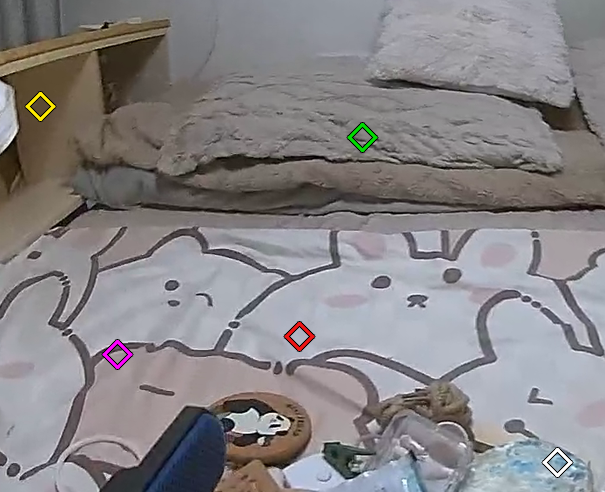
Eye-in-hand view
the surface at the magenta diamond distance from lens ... 21.1 inches
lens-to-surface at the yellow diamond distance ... 38.5 inches
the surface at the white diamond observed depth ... 12.5 inches
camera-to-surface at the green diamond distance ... 32.8 inches
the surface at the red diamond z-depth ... 21.9 inches
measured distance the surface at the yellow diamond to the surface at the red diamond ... 30.9 inches
